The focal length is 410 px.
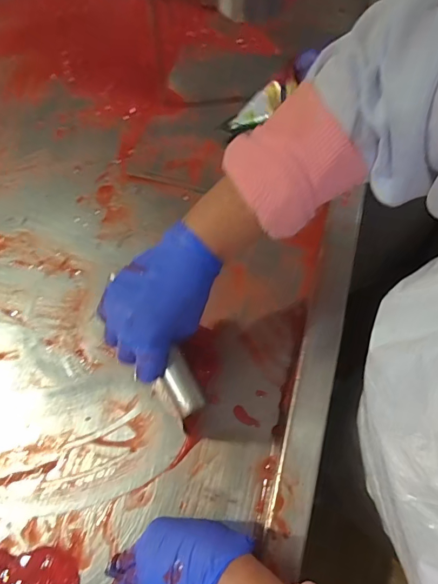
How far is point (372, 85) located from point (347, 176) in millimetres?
64

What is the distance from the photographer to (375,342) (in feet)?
0.854

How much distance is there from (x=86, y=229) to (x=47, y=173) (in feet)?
0.374

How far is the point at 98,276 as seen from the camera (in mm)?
530

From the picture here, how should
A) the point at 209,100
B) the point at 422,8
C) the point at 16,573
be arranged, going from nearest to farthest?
1. the point at 422,8
2. the point at 16,573
3. the point at 209,100

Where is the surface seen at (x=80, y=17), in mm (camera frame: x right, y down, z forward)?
(-221, -424, 744)

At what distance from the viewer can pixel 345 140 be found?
0.317 metres

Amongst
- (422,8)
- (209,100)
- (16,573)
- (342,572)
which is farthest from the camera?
(209,100)

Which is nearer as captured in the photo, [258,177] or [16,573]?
[258,177]

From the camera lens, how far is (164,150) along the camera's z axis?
24.46 inches

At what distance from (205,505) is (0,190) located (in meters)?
0.503

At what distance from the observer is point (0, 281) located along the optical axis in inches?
21.20

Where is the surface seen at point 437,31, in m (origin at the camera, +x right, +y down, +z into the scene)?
(0.130, -0.148, 0.268)

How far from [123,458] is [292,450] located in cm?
18.7

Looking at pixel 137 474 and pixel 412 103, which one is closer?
pixel 412 103

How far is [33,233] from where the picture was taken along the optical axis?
22.49 inches

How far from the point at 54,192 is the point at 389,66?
0.458 metres

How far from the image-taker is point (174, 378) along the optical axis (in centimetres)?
33.6

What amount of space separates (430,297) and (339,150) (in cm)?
14.4

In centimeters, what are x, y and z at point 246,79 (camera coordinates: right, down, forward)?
(4.3, -29.9, 66.4)

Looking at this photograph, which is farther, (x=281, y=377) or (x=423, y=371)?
(x=281, y=377)

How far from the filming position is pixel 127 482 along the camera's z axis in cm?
41.5

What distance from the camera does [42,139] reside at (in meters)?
0.639
